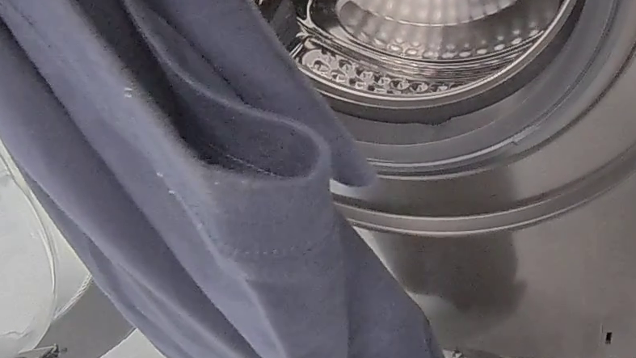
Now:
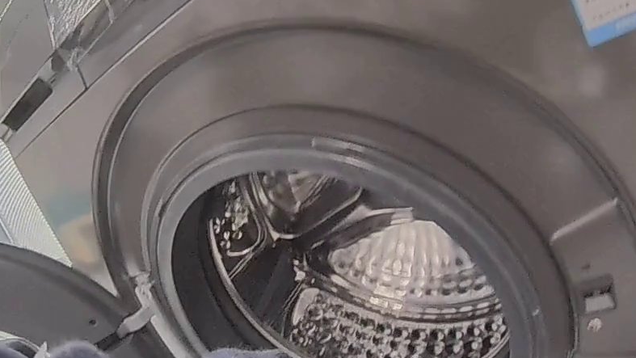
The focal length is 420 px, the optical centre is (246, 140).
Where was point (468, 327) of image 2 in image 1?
[498, 52]
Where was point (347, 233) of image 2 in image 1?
out of view
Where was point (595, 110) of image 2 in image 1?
out of view
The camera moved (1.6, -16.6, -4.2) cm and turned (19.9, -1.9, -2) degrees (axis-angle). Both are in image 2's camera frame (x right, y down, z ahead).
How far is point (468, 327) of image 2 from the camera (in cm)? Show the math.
Same point in image 1: (498, 52)
Lens distortion: too large to triangulate
Estimated depth ≈ 43.6 cm
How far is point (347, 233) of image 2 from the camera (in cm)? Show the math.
Same point in image 1: out of view, so can't triangulate
Estimated depth ≈ 61.6 cm
